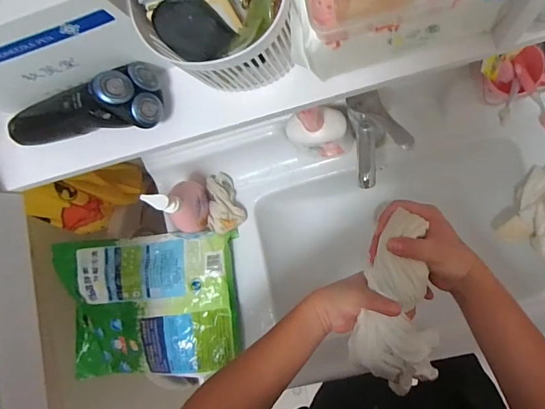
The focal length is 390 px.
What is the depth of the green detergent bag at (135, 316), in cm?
71.0
